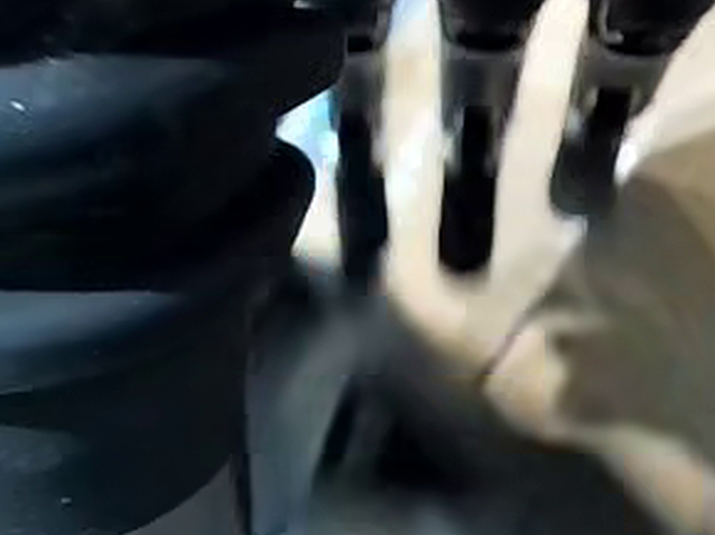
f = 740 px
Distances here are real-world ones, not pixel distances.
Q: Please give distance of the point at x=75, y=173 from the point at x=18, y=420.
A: 0.9 inches
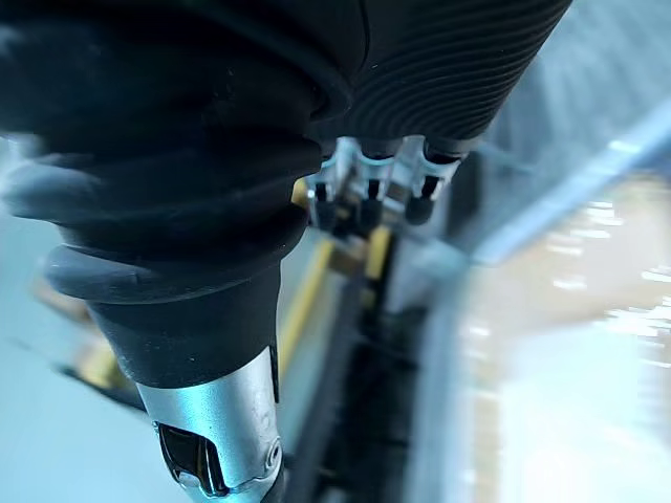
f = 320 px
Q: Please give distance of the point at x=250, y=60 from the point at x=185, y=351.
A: 2.2 inches
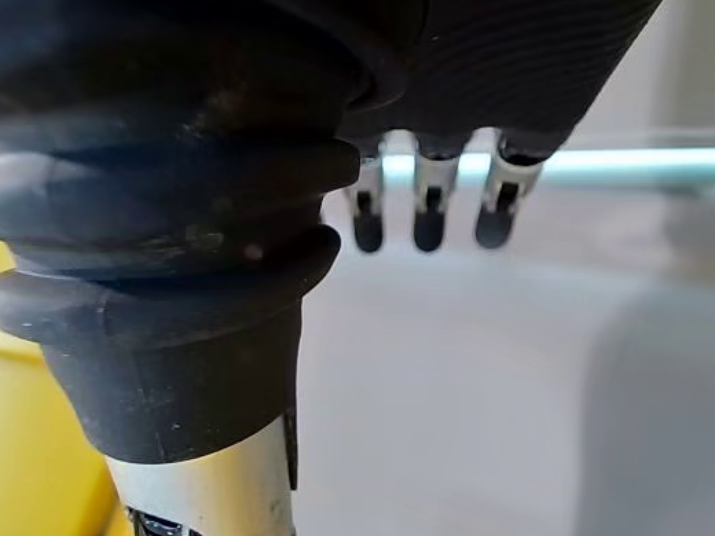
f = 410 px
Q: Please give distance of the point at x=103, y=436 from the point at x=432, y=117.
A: 3.4 inches
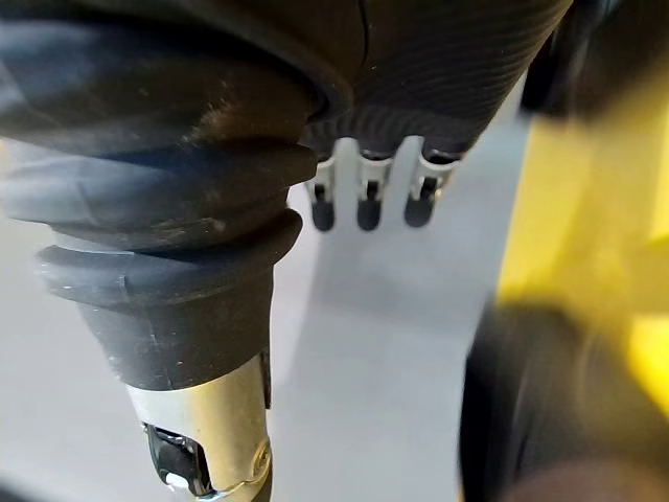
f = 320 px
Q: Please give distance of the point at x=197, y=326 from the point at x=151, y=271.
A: 0.6 inches
